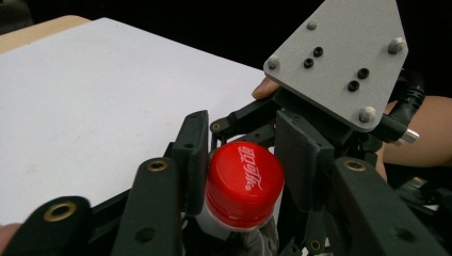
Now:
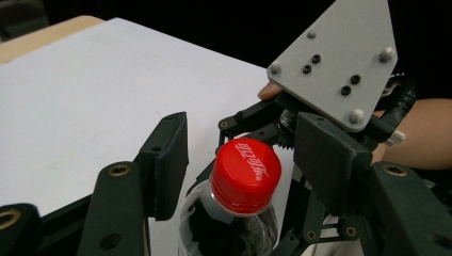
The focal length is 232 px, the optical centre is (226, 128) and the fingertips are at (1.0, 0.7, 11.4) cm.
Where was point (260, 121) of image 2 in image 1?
[255, 122]
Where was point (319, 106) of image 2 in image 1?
[324, 103]
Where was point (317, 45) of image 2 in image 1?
[318, 37]
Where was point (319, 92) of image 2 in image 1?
[323, 88]
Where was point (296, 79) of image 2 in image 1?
[297, 74]
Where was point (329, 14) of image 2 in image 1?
[330, 3]
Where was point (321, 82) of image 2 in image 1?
[325, 77]
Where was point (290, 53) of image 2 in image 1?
[289, 46]
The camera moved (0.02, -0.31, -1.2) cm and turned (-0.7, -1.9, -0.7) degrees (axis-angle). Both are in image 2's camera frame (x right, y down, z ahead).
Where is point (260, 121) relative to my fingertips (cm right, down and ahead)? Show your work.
Same point in image 1: (255, 122)
Lens distortion: small
With the camera's turn undone = (255, 122) rotated by (0.7, 1.9, 0.7) degrees = (263, 120)
Parallax in x = 263 - 260 = 3 px, too small to triangulate
Estimated depth ≈ 20.9 cm
Right of the camera = (x - centre x) × depth / focal length = (260 - 226) × 20.9 / 232 = 3.1 cm
Down from the camera = (y - centre y) × depth / focal length = (121 - 128) × 20.9 / 232 = -0.6 cm
Offset = (right, down, depth) - fingertips = (3.1, -0.6, 20.9) - (1.0, 0.7, 11.4) = (2.1, -1.3, 9.5) cm
Is that point where the fingertips would close? no
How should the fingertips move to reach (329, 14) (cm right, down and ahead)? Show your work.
Same point in image 1: (330, 3)
Lens distortion: small
With the camera's turn undone = (330, 3) rotated by (0.7, 1.9, 0.7) degrees = (342, -1)
Parallax in y = -1 - 14 = -15 px
Pixels from centre = -1 - 128 = -129 px
Depth = (focal length × move down - pixels from centre × move ahead) / parallax = (232 × (-0.31) - (-129) × (-1.2)) / (-15) = (-71.92 - 154.8) / (-15) = -226.72 / (-15) = 15.1 cm
Right of the camera = (x - centre x) × depth / focal length = (329 - 226) × 15.1 / 232 = 6.7 cm
Down from the camera = (y - centre y) × depth / focal length = (14 - 128) × 15.1 / 232 = -7.4 cm
Offset = (right, down, depth) - fingertips = (6.7, -7.4, 15.1) - (1.0, 0.7, 11.4) = (5.7, -8.1, 3.7) cm
Is that point where the fingertips would close? no
